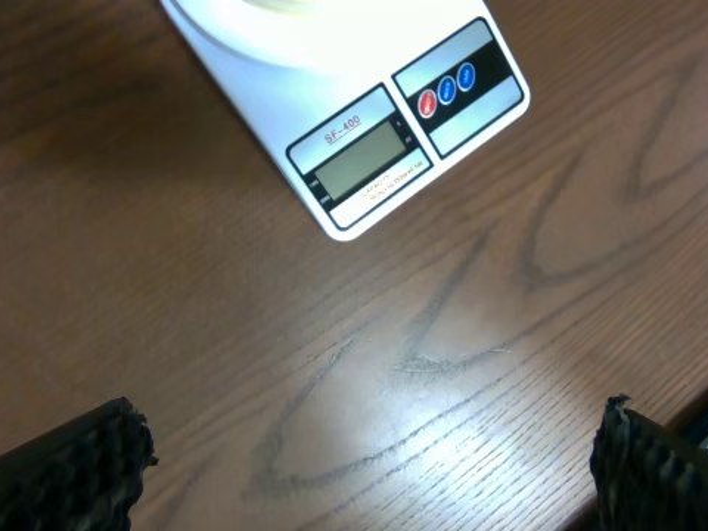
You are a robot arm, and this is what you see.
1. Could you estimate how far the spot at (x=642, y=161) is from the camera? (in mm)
roughly 316 mm
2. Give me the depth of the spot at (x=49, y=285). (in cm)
roughly 26.2 cm
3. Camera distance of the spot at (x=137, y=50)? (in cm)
roughly 26.4 cm
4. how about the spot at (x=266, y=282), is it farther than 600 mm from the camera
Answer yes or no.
no
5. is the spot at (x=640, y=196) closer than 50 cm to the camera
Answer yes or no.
yes
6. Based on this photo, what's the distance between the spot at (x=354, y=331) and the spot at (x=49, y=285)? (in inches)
roughly 6.6 in
